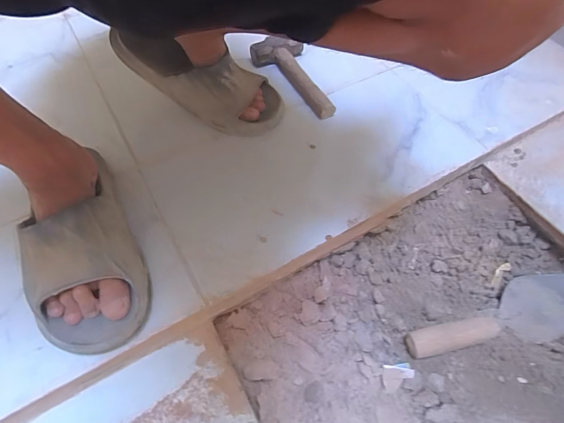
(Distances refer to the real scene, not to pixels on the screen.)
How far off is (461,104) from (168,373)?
0.643 meters

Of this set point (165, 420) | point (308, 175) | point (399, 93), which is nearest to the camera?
point (165, 420)

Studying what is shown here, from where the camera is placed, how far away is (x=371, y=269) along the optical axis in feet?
1.650

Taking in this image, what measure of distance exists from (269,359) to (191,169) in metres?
0.306

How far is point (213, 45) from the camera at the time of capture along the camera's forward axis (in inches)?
20.84

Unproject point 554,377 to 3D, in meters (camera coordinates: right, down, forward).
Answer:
(0.345, 0.210, 0.435)

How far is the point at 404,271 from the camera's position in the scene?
0.510m

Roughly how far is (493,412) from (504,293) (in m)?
0.155

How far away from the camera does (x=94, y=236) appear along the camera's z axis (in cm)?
40.9

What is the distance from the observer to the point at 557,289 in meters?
0.463

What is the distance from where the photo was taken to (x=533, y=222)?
0.544 meters

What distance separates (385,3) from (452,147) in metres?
0.364

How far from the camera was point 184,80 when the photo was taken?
0.553 metres

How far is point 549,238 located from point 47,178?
688 millimetres

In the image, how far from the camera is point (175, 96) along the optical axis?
22.84 inches

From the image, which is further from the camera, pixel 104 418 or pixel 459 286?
pixel 459 286

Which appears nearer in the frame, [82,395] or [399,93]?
[82,395]

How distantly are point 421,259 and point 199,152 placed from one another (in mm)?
391

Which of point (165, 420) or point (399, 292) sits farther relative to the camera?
point (399, 292)

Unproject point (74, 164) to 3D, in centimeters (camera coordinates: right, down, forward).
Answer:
(-25.5, -5.8, 43.6)

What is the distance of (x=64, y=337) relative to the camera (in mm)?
383

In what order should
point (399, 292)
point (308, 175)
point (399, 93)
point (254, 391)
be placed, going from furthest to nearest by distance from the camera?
point (399, 93), point (308, 175), point (399, 292), point (254, 391)

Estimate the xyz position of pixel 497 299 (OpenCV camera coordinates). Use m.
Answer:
(0.306, 0.125, 0.488)
